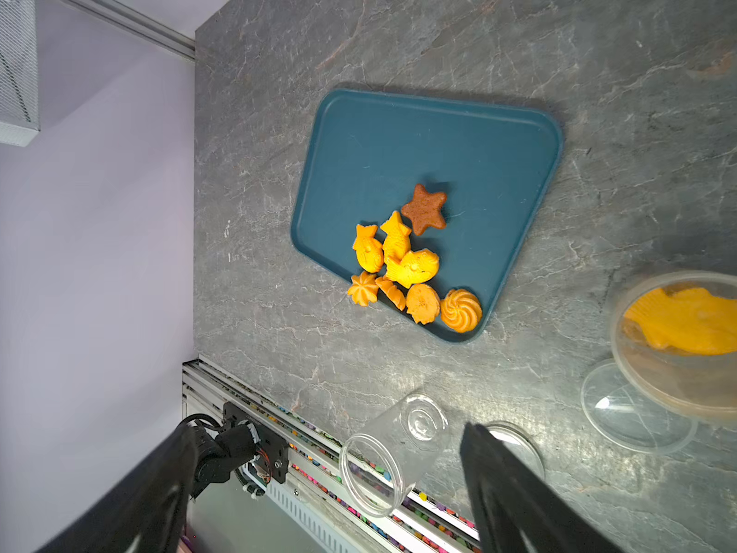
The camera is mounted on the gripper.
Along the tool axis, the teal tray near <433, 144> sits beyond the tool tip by 11.8 inches.
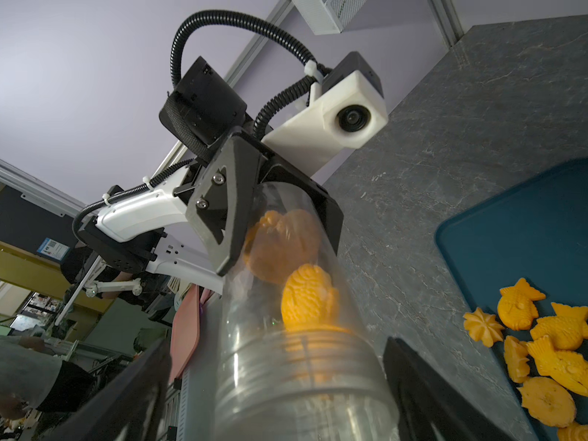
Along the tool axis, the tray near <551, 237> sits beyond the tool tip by 8.6 inches.
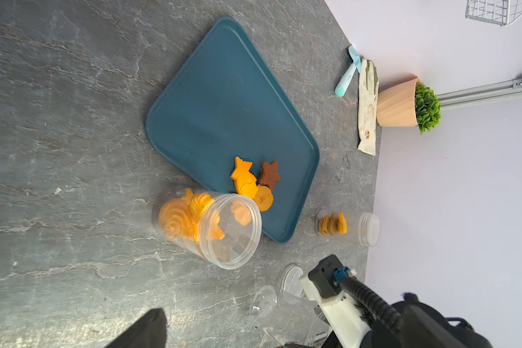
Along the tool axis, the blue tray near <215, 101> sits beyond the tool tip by 11.2 inches.
